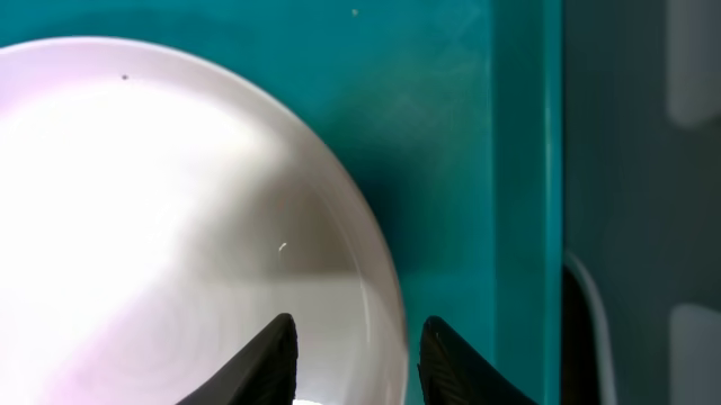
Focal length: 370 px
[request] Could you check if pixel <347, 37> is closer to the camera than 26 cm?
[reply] yes
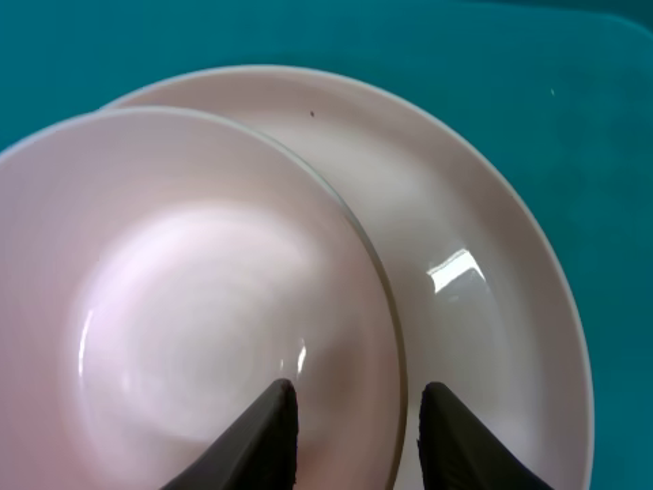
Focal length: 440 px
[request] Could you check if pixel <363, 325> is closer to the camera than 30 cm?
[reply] yes
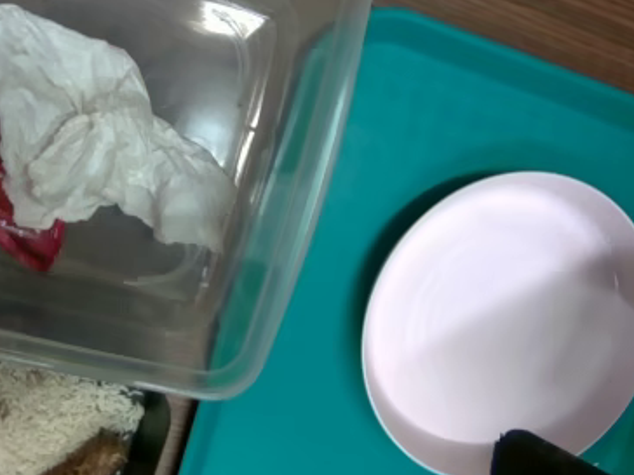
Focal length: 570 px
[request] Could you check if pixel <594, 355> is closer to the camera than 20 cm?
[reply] no
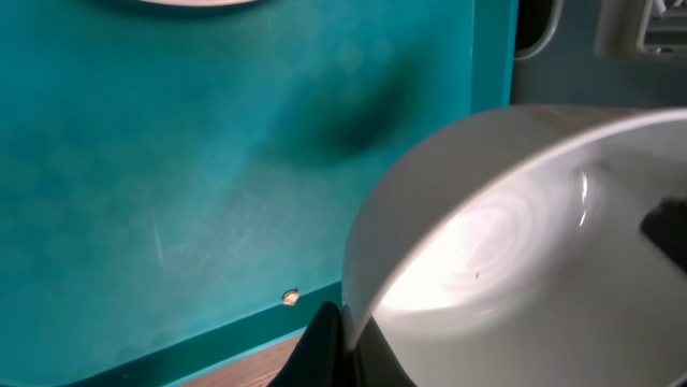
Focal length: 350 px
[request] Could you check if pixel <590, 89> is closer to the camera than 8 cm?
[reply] no
